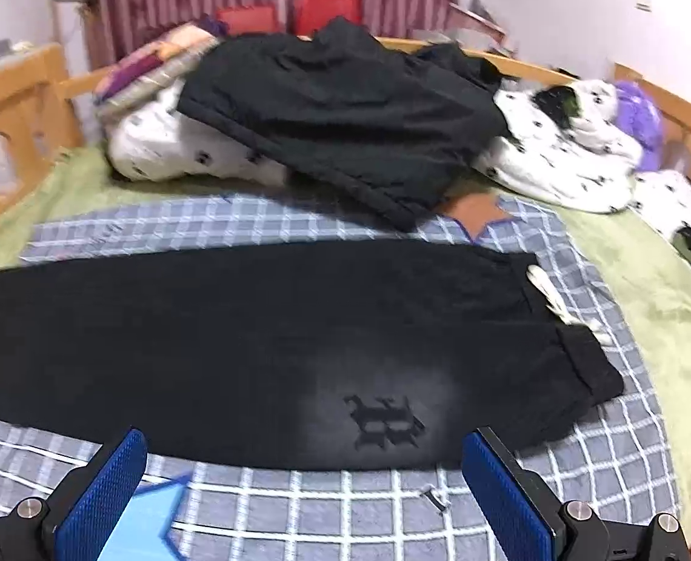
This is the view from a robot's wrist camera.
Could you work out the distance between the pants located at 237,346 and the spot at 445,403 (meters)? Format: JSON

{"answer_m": 0.212}

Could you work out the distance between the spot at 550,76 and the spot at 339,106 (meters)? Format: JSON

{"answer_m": 0.970}

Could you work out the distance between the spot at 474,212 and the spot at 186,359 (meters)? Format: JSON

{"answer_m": 0.520}

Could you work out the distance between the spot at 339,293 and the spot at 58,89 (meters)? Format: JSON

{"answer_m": 1.126}

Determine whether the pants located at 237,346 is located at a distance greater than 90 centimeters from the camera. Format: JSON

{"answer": false}

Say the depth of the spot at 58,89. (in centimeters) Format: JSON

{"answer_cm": 79.7}

